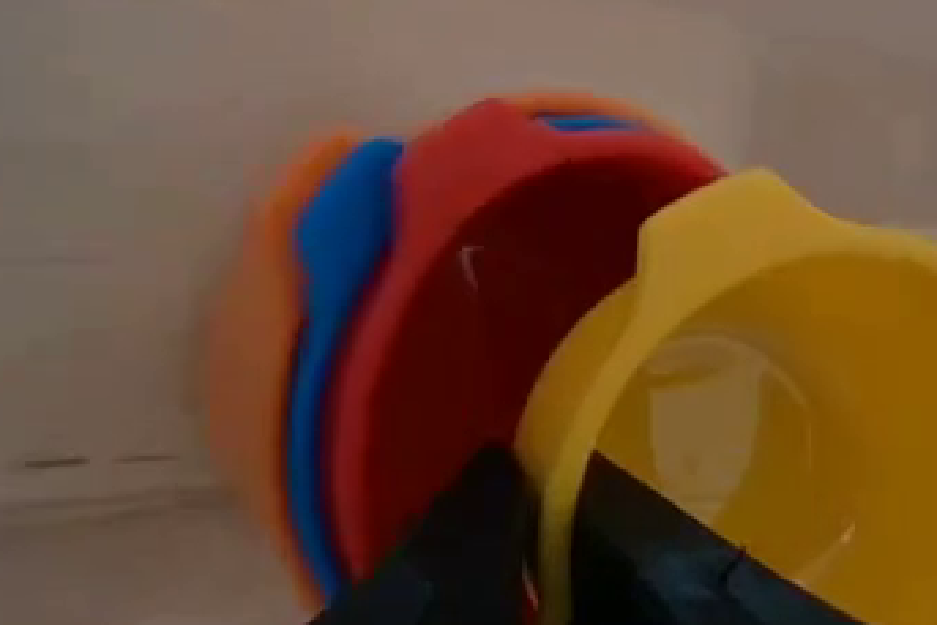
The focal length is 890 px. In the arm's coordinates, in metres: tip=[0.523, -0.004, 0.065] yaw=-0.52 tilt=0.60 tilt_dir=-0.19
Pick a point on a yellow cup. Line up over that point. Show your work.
Yellow cup: pixel (809, 378)
Going straight down, the gripper lands at: (330, 390)
Gap right in the picture ≈ 0.044 m
Gap up in the picture ≈ 0.009 m
Picture right, in the arm's axes = (cos(yaw), sin(yaw)) = (cos(-0.52), sin(-0.52)) = (0.868, -0.497)
Picture up, in the arm's axes = (-sin(yaw), cos(yaw)) = (0.497, 0.868)
Move = gap right * picture right + gap up * picture up = 0.044 * (0.868, -0.497) + 0.009 * (0.497, 0.868) = (0.043, -0.014) m
Goal = tip + move = (0.523, -0.004) + (0.043, -0.014) = (0.566, -0.018) m
Distance to move = sqrt(0.043^2 + (-0.014)^2) = 0.045 m
Lined up to begin with (within 0.02 m)? 0.045 >= 0.02, so no
